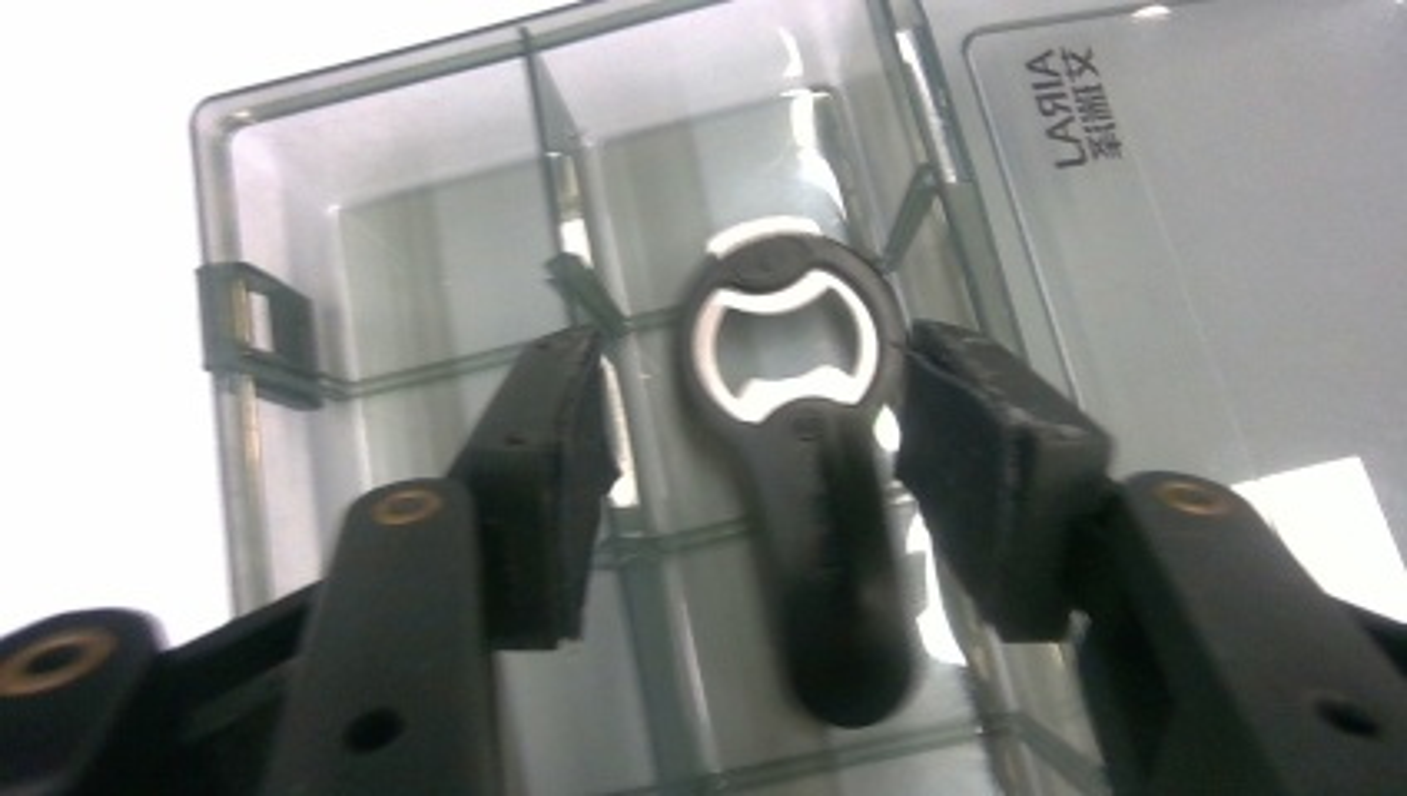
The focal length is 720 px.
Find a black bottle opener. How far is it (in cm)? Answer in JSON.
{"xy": [794, 422], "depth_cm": 14.8}
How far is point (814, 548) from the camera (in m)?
0.14
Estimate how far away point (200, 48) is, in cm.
18.6
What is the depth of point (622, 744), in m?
0.15
